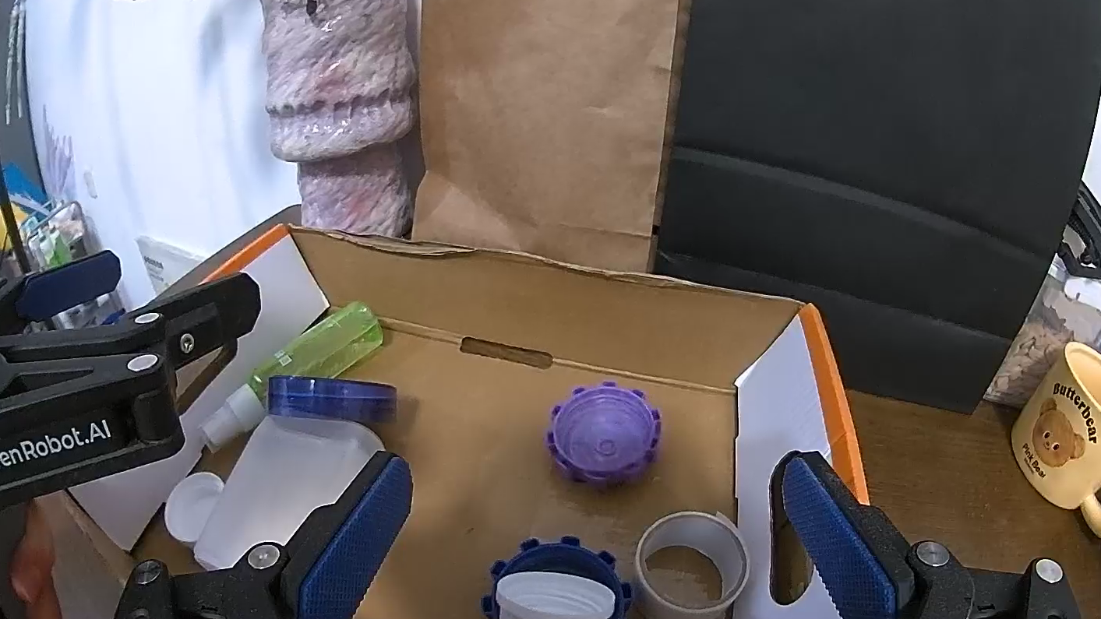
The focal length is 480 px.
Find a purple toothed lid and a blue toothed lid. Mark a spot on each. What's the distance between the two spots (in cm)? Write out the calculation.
Purple toothed lid: at (603, 433), depth ~ 21.4 cm
Blue toothed lid: at (564, 558), depth ~ 16.0 cm
Offset in the image plane ~ 3.8 cm
Depth offset = 21.4 - 16.0 = 5.4 cm
Distance = sqrt(offset in the image plane**2 + depth offset**2) = sqrt(3.8**2 + 5.4**2) = 6.6 cm
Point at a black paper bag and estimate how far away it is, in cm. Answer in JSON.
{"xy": [885, 117], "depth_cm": 19.7}
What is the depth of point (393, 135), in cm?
32.6
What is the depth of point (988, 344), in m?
0.232
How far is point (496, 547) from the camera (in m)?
0.182
